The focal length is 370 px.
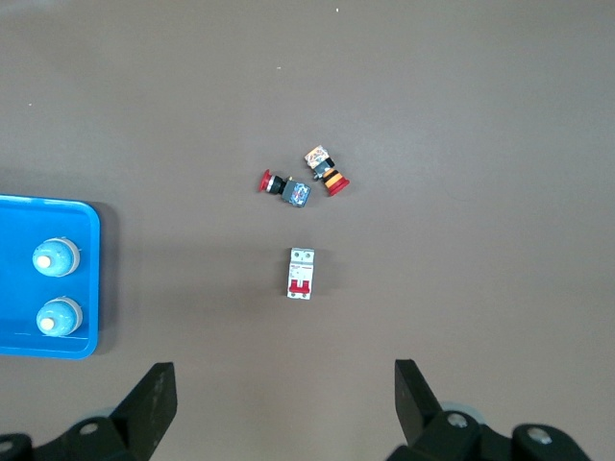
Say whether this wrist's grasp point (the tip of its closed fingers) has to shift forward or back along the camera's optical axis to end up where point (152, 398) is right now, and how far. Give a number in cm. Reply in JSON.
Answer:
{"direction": "back", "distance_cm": 3.8}

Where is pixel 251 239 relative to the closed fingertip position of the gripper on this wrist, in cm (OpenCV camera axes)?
(-8.6, -4.7, 45.8)

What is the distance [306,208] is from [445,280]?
267 millimetres

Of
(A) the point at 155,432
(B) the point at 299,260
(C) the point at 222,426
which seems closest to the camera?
(A) the point at 155,432

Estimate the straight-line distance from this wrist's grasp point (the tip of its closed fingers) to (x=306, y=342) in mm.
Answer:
498

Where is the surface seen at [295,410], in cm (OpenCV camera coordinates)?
(-2.5, 31.8, 65.8)

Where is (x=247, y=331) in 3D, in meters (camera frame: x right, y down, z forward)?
(-0.107, 0.172, 0.640)

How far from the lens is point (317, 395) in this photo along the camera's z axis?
0.655 metres

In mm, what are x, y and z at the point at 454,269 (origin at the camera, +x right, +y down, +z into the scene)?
(246, 64, 631)

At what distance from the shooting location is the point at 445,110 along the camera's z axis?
23.62 inches

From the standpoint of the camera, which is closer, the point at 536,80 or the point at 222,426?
the point at 536,80

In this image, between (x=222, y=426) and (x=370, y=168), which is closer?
(x=370, y=168)

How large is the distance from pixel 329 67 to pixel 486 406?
647 millimetres

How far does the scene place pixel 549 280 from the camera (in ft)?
2.081

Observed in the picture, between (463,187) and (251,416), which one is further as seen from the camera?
(251,416)

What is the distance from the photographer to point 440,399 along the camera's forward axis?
0.658 m

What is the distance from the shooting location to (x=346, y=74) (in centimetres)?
59.2

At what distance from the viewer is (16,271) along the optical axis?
62.2 cm

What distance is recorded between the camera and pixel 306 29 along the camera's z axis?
1.915ft

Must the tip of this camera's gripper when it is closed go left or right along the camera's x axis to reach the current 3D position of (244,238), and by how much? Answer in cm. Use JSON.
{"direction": "left", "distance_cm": 9.8}

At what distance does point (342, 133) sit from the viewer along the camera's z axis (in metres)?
0.603

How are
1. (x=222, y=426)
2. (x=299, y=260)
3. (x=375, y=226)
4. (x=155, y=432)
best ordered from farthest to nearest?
(x=222, y=426) > (x=375, y=226) > (x=299, y=260) > (x=155, y=432)

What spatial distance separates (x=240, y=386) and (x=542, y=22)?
2.567 feet

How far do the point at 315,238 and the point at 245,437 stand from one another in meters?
0.382

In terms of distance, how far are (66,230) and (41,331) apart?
185 mm

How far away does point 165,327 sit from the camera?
2.095 ft

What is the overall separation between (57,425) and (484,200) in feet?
2.774
